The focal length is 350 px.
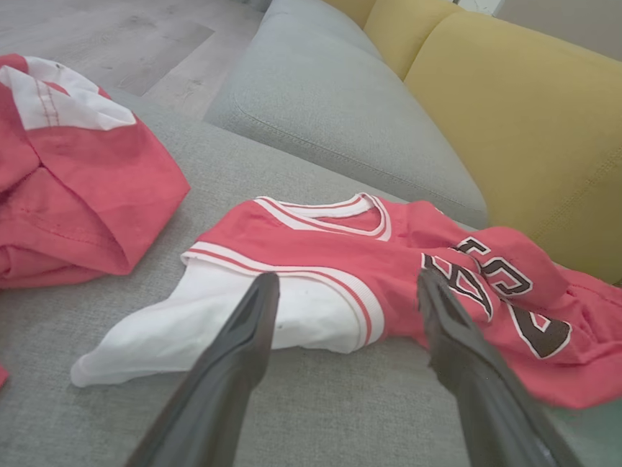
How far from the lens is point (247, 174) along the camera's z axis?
0.326m

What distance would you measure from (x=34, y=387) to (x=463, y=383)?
0.164 metres

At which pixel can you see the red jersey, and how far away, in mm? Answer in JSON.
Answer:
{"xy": [460, 264], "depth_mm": 249}

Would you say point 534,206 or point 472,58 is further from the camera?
point 472,58

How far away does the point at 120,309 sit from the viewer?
181 millimetres

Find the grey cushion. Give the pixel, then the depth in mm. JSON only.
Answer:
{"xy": [346, 423], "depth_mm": 176}

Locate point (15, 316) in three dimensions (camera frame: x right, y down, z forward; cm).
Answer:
(-13.0, 3.7, 16.2)

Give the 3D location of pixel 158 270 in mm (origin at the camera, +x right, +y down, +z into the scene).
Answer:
(-86, 21, 206)

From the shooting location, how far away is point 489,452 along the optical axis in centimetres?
5.7

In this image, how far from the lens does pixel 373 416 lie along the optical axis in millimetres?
184

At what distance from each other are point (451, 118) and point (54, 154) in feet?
3.407

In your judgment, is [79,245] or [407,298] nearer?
[79,245]

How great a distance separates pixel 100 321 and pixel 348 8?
9.207 feet

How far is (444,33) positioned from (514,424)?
1504 mm

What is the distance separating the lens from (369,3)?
2412 millimetres

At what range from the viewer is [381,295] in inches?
7.80

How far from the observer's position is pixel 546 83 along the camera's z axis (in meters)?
0.710

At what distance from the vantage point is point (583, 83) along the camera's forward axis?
24.88 inches

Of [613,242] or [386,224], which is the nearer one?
[386,224]
